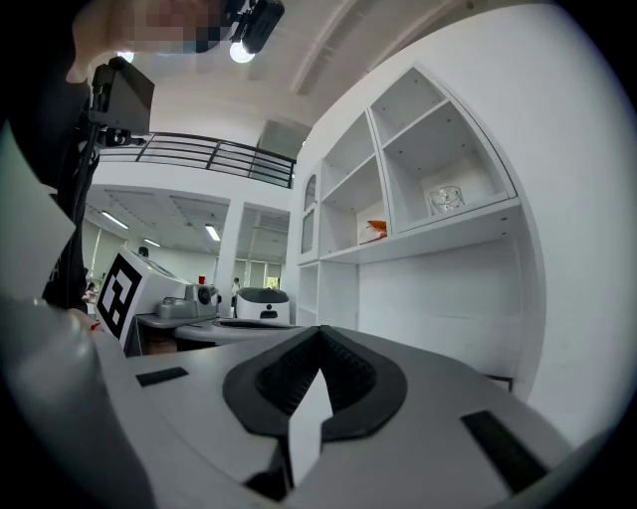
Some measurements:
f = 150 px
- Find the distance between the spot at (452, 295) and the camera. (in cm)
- 38.8 centimeters
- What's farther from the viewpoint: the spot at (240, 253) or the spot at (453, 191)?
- The spot at (240, 253)
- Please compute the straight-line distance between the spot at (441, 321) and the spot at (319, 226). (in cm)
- 65.7 centimeters
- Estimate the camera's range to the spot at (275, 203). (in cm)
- 240.8 centimeters
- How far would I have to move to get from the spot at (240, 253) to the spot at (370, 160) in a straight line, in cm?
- 579.1 centimeters
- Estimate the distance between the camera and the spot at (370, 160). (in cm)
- 48.0 centimeters
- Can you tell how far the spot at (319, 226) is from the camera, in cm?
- 75.5 centimeters
